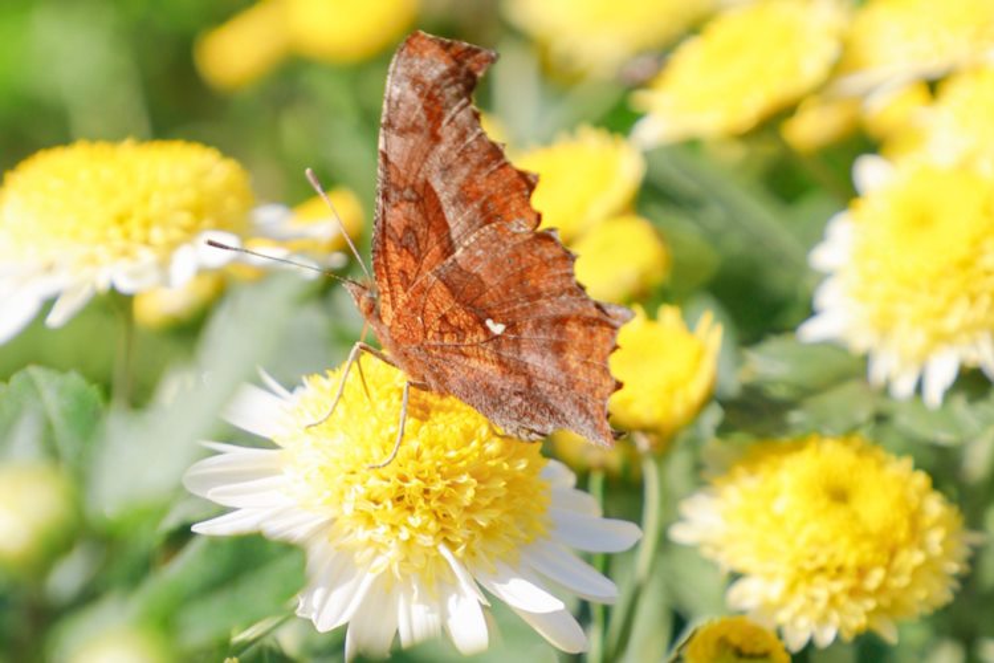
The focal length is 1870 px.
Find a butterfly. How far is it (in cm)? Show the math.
Pixel: (477, 263)
Endpoints: (394, 56), (545, 434)
Span in the image = sqrt((545 - 394)^2 + (434 - 56)^2) = 407 px
Physical span ≈ 3.3 cm
Distance = focal length * physical span / span in the image = 1870 * 3.3 / 407 = 15.2 cm
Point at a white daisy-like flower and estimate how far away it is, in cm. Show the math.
Pixel: (408, 512)
Endpoints: (210, 444), (615, 592)
Span in the image = sqrt((615 - 210)^2 + (592 - 444)^2) = 431 px
Physical span ≈ 3.3 cm
Distance = focal length * physical span / span in the image = 1870 * 3.3 / 431 = 14.3 cm
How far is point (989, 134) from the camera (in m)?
0.184
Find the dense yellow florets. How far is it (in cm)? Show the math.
Pixel: (420, 479)
Endpoints: (285, 426), (545, 527)
Span in the image = sqrt((545 - 285)^2 + (527 - 426)^2) = 279 px
Physical span ≈ 2.1 cm
Distance = focal length * physical span / span in the image = 1870 * 2.1 / 279 = 14.1 cm
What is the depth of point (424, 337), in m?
0.156
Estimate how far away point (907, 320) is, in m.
0.173
